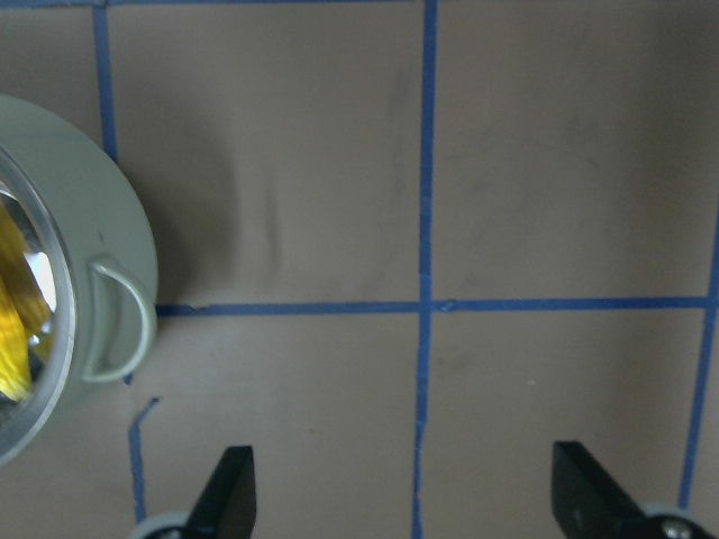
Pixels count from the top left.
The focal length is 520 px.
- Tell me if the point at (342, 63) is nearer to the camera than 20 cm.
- no
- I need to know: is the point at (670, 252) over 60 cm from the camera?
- no
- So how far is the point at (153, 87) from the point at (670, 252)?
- roughly 42.3 cm
